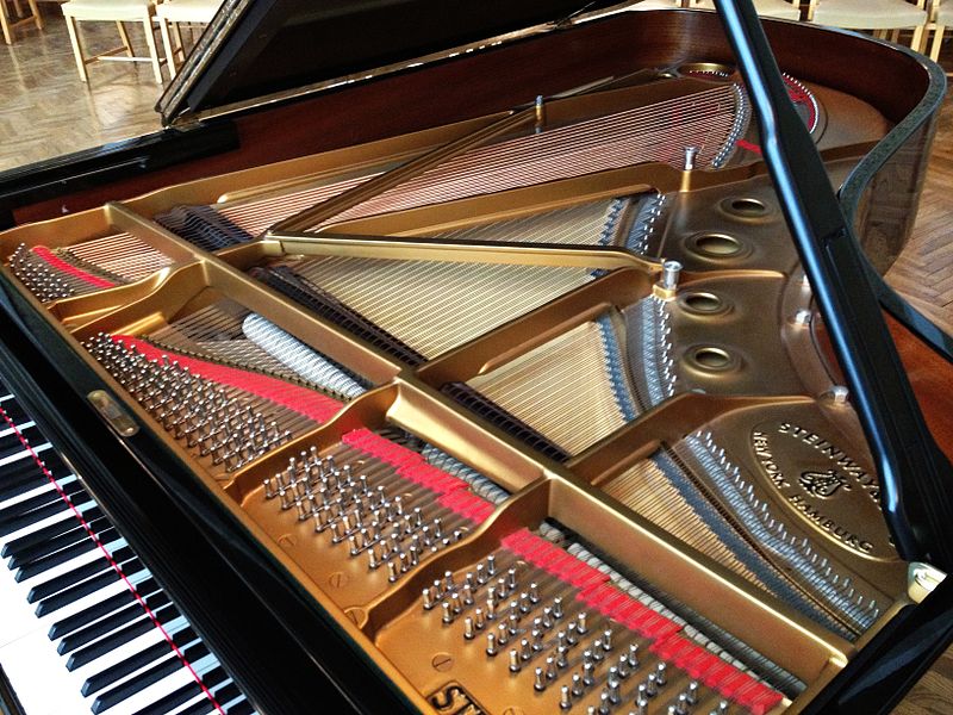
[request] In this image, is the black key at <136, 661> narrower than 20mm? Yes or no?
[reply] yes
[request] the depth at the black key at <136, 661>?
[reply] 888mm
